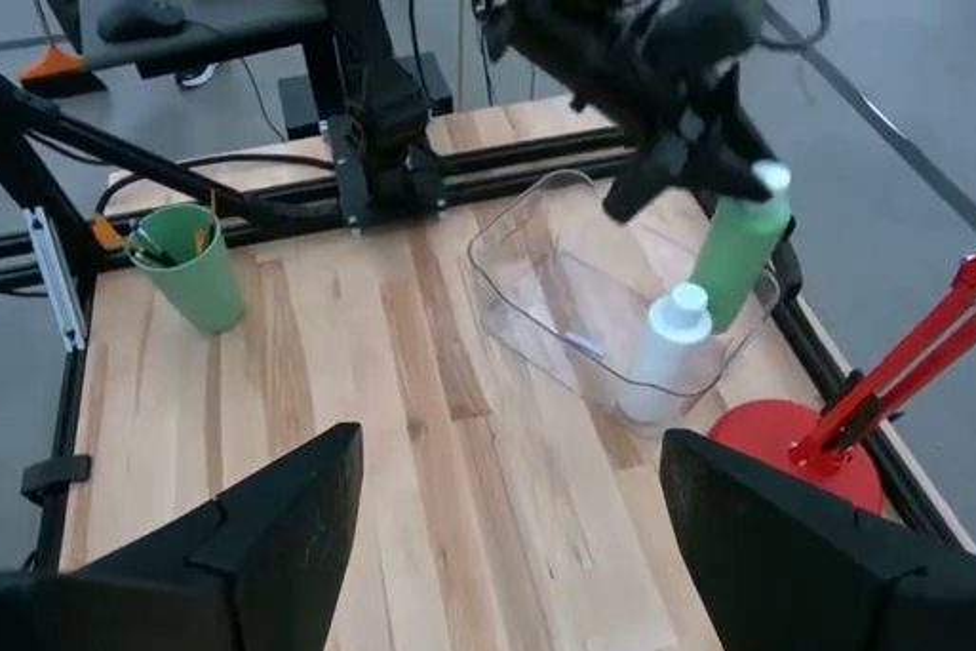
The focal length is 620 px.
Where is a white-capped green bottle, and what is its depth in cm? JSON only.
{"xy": [739, 240], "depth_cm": 45.2}
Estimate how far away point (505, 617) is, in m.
0.499
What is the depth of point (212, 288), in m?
0.610
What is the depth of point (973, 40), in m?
2.451
